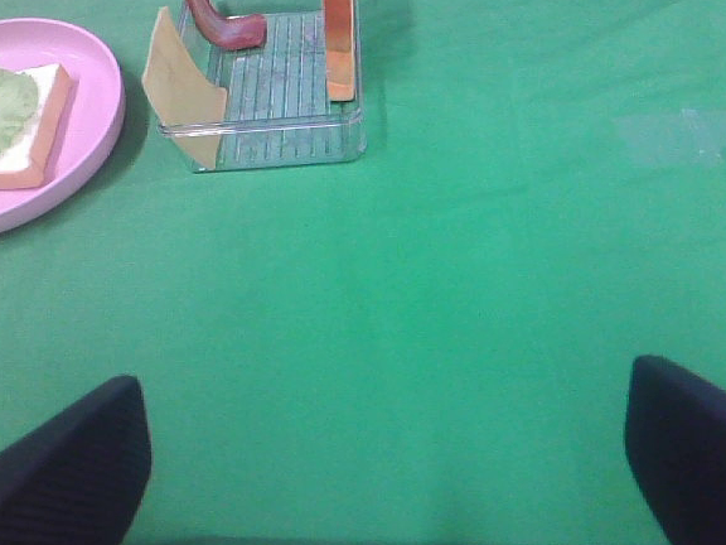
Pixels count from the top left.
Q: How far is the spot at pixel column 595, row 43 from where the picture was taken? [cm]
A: Roughly 48 cm.
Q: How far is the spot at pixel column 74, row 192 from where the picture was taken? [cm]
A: Roughly 43 cm.
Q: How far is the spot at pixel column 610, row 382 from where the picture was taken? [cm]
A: Roughly 34 cm.
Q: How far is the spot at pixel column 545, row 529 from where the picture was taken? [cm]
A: Roughly 30 cm.
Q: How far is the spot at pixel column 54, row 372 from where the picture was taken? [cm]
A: Roughly 37 cm.
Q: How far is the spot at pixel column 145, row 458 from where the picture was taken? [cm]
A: Roughly 12 cm.
